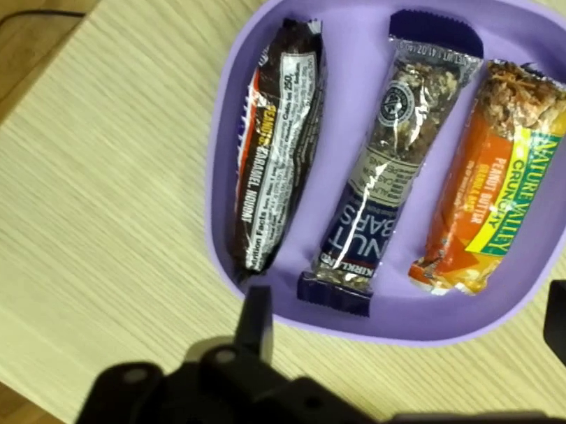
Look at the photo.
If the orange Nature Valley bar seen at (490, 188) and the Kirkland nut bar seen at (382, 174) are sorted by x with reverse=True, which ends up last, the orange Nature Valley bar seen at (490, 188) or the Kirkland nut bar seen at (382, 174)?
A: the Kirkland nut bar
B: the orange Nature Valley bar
A: the Kirkland nut bar
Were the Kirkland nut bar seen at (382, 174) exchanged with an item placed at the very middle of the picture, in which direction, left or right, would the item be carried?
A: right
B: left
A: right
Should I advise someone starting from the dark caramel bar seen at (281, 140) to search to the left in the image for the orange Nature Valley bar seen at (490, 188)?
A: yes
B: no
B: no
